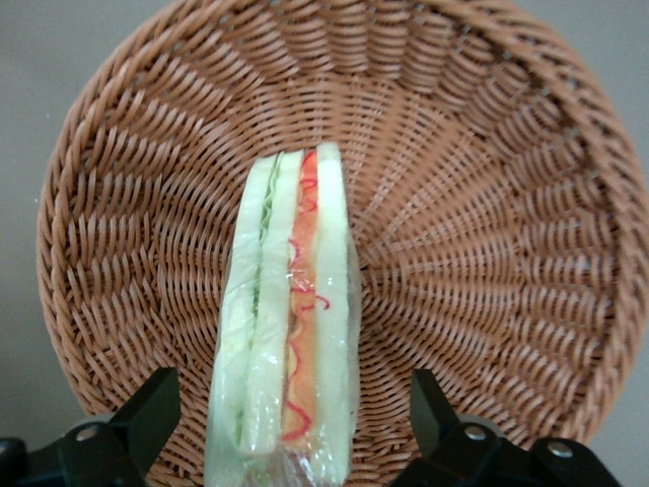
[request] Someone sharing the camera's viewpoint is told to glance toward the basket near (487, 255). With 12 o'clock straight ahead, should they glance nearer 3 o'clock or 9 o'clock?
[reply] 3 o'clock
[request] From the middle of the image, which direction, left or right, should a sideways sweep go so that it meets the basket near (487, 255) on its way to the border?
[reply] right
